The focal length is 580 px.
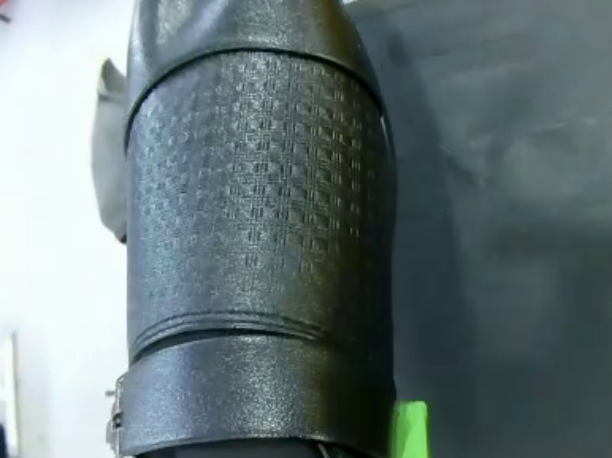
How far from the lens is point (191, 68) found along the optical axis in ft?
0.462

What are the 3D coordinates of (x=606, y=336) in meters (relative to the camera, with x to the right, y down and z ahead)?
(0.119, 0.042, 0.205)

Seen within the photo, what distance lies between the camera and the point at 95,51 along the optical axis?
2169 mm

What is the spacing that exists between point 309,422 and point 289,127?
67mm

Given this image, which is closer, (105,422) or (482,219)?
(482,219)

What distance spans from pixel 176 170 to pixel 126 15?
224.8cm

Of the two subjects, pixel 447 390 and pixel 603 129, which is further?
pixel 447 390

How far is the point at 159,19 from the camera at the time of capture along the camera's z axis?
0.152 meters

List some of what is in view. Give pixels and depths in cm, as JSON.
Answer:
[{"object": "stand", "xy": [571, 208], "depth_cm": 21.0}, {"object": "shoe", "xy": [252, 208], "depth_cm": 12.8}]

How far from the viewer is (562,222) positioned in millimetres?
212

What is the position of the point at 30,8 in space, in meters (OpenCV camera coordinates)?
(-1.441, -1.147, 2.611)

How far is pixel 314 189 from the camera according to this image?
0.434 ft

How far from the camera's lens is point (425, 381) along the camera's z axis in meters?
0.247

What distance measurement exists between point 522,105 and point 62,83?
2.401m

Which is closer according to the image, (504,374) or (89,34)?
(504,374)

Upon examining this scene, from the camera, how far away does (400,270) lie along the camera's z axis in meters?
0.250

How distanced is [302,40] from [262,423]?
0.091 m

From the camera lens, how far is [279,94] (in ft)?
0.447
